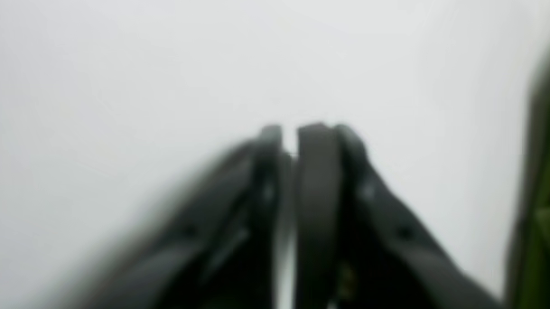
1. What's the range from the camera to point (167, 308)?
about 71 mm
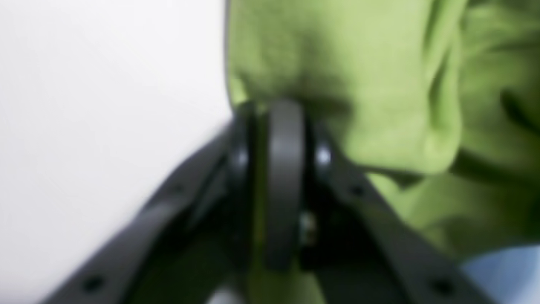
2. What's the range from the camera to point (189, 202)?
about 81 mm
